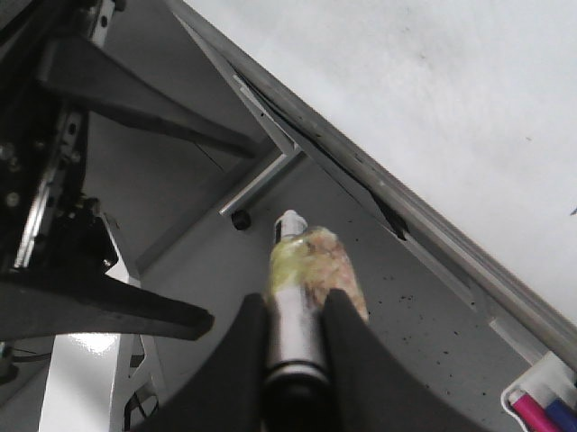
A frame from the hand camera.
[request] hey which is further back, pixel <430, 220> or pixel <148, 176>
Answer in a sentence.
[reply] It would be pixel <148, 176>.
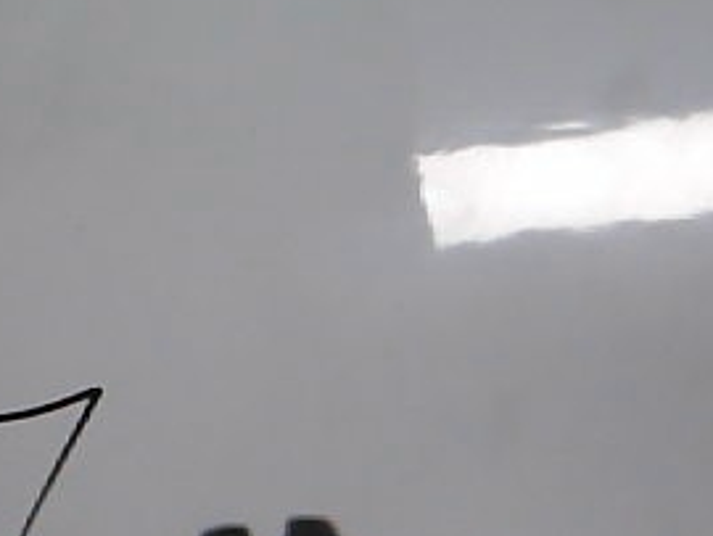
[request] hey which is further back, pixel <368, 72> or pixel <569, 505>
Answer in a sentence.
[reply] It would be pixel <368, 72>.
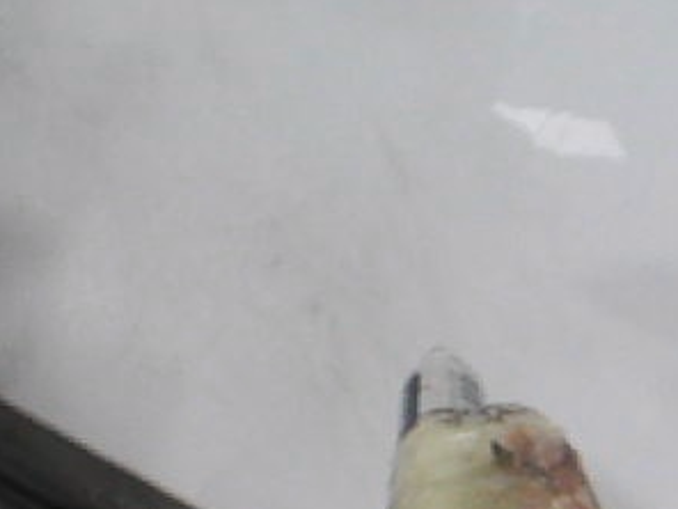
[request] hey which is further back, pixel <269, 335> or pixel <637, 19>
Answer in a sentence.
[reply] It would be pixel <269, 335>.
